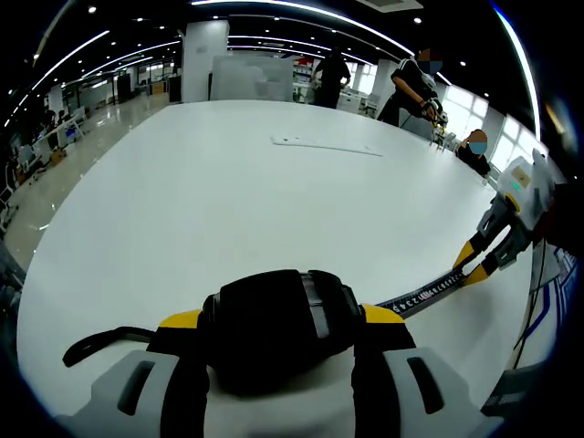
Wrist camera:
> From this vantage point, how far off is the black rounded tape measure case at (275, 328), in mm?
around 63 mm
> Which is farther from the spot the photo was taken from, the spot at (303, 106) or the spot at (158, 321)?
the spot at (303, 106)
> Is it the spot at (264, 145) or the spot at (222, 284) that's closer to the camera?
the spot at (222, 284)
> So how far away from us is the spot at (405, 317) in this picture, in mm?
around 150 mm
> How far away does the spot at (385, 250) sit from the point where this was shot, in mm?
around 217 mm
> For the log: distance between the black rounded tape measure case at (275, 328) and the spot at (222, 284), in mm?
around 110 mm
> What depth would a depth sensor at the camera report for the spot at (401, 161), in mm?
around 489 mm
> Measure the spot at (401, 161) to the spot at (385, 250), straight line. [mm]
around 414 mm
